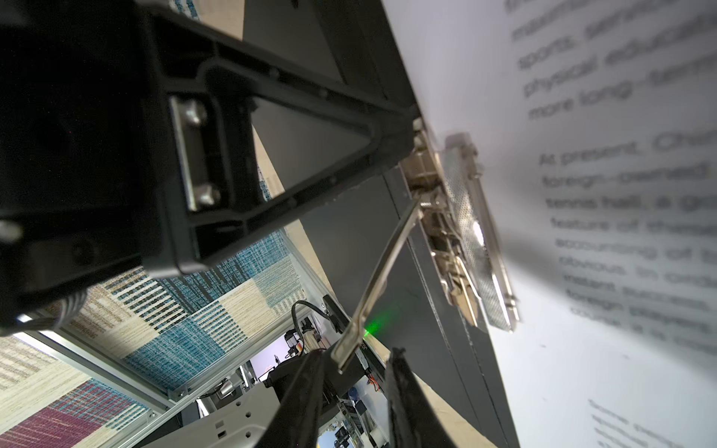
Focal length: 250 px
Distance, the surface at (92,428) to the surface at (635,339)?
approximately 0.869 m
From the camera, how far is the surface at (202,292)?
approximately 0.553 m
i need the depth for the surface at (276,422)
approximately 0.062 m
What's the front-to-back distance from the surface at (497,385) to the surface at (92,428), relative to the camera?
approximately 0.391 m
